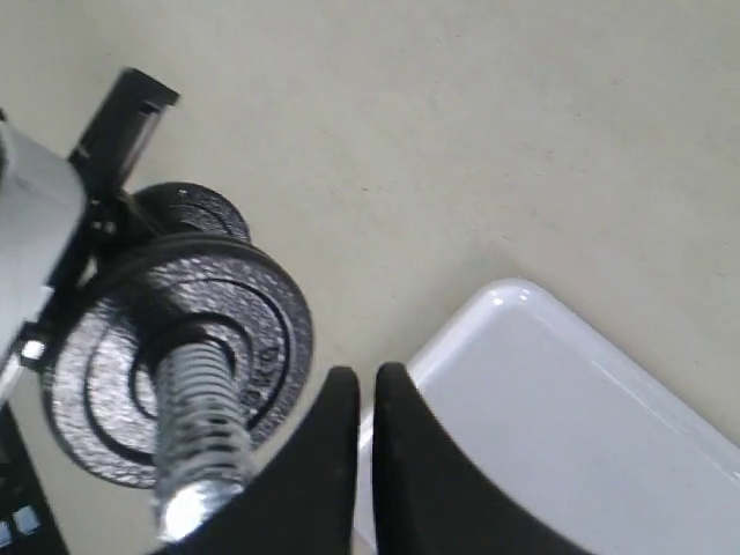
Q: How much more distant from the viewpoint is pixel [148, 36] than pixel [261, 302]?
A: approx. 12.7 in
Q: How much distance separates the camera from pixel [75, 530]?
A: approx. 16.4 in
Q: how far away is pixel [28, 508] from the camera in this shot
A: approx. 16.9 in
Q: the depth at pixel [391, 348]?
A: approx. 16.0 in
Q: Roughly how far is pixel [391, 348] from pixel [261, 302] in the actual scene?
A: approx. 7.8 in
Q: Work out how far pixel [199, 355] is from the camera's viewpoint.
A: approx. 8.1 in
Q: How far is pixel [148, 36] to pixel [199, 355]?
A: approx. 17.4 in
Q: Looking at this photo, what's the depth of pixel [217, 349]?
A: approx. 8.5 in
